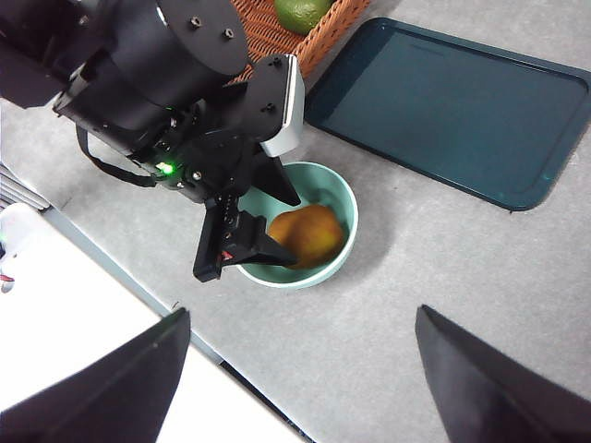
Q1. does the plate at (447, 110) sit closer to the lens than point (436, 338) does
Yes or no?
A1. No

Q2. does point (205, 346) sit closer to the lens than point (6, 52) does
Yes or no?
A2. No

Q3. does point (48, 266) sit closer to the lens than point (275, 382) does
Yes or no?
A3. No

